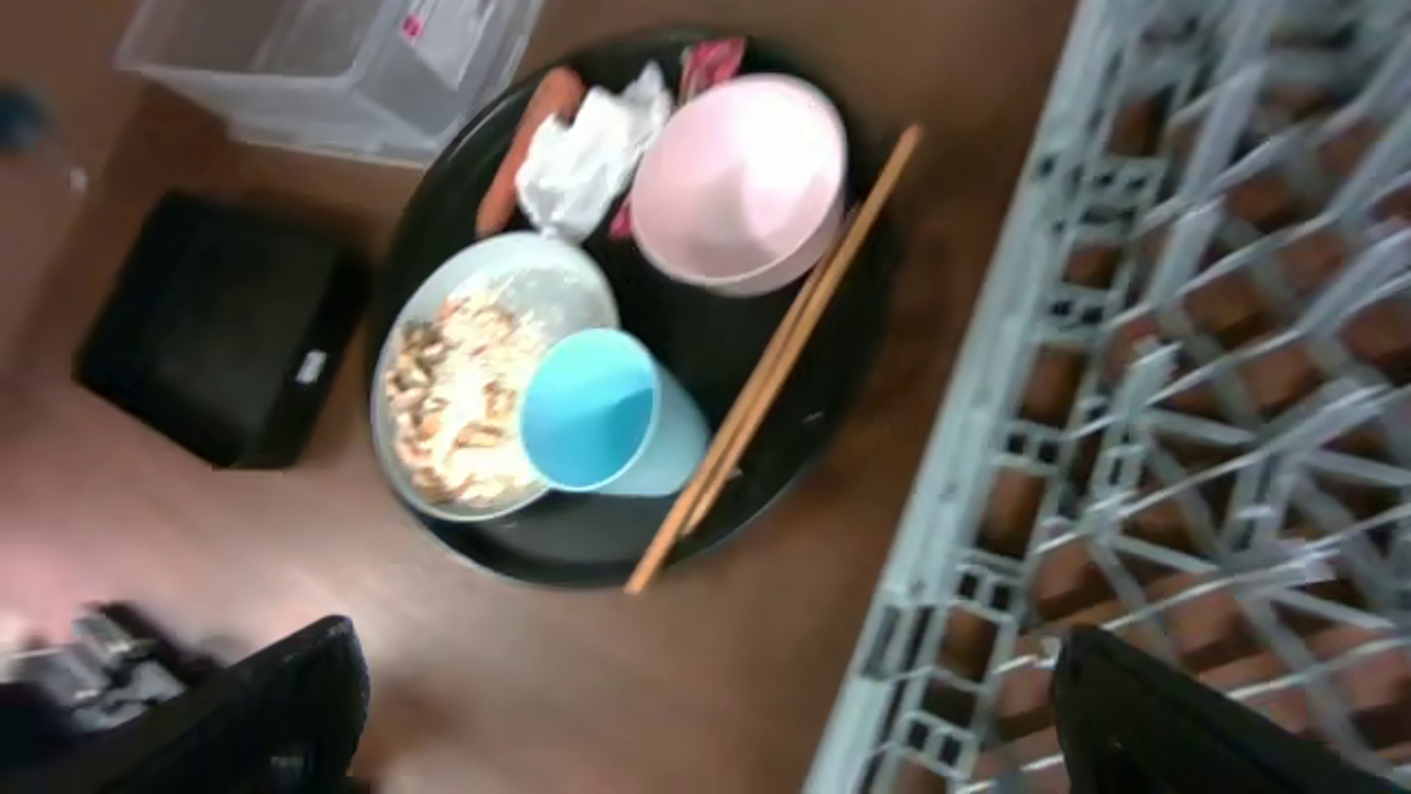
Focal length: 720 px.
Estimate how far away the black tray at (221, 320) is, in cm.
60.7
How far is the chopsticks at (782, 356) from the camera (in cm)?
37.3
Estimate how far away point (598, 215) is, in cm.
47.2
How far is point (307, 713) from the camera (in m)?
0.082
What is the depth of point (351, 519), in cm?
49.6
